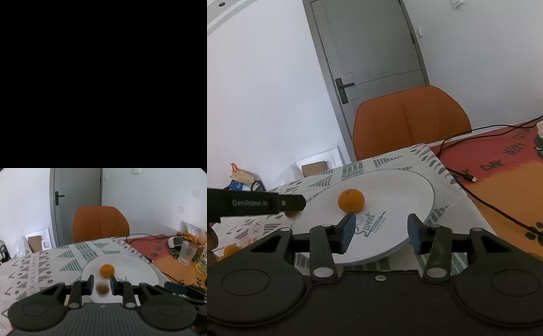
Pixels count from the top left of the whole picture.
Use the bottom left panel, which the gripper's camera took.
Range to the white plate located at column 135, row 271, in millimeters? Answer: 292 mm
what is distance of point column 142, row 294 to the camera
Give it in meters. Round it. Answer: 0.08 m
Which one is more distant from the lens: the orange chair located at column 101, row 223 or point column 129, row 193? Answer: point column 129, row 193
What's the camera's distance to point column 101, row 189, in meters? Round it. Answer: 1.44 m
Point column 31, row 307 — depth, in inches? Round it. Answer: 2 in
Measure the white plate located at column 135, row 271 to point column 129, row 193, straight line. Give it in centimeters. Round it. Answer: 106 cm
